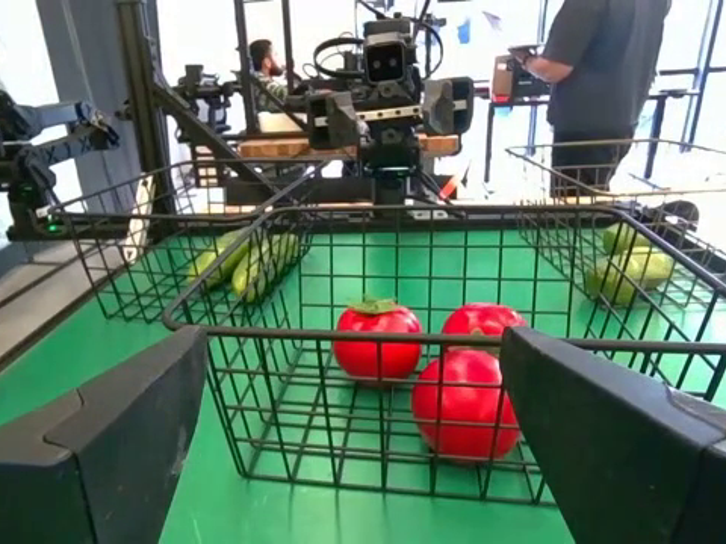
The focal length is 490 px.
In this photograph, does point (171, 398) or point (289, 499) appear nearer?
point (171, 398)

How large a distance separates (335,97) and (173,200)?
35.3 cm

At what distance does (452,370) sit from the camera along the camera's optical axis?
306 mm

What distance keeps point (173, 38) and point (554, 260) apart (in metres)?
3.639

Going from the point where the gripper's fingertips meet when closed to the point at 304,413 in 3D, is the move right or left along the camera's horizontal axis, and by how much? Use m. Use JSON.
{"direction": "left", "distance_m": 0.038}

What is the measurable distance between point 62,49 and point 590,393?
3029 mm

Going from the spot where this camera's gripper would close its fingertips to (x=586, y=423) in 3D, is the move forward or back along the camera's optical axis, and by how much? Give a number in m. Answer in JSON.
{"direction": "back", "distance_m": 0.026}

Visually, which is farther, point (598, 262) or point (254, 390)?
point (598, 262)

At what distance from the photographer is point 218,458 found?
32.4cm

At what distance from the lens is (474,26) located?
3572mm

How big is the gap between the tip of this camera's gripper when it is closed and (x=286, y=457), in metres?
0.221

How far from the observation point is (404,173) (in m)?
0.719

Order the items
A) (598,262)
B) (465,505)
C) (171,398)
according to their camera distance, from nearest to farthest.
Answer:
1. (171,398)
2. (465,505)
3. (598,262)

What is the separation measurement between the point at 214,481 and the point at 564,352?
0.900ft

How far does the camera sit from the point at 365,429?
1.123ft

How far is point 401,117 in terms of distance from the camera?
571 mm

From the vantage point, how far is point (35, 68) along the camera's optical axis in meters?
2.223

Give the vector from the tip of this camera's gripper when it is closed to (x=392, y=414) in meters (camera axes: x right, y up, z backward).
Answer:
(0.019, -0.086, -0.251)

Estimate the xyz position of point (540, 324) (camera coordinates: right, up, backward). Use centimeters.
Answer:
(16.9, -5.0, -48.6)

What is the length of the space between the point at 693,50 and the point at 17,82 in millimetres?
4424

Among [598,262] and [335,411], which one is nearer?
[335,411]

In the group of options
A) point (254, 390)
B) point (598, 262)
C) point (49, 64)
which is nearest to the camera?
point (254, 390)

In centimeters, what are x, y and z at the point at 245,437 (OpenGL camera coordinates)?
(-8.3, -11.7, -34.0)

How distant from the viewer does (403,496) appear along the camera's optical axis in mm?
295

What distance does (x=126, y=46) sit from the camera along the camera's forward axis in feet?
2.218

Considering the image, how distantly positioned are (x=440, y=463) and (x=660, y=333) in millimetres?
268

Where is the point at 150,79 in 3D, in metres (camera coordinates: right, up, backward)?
(-0.315, 0.285, -0.700)
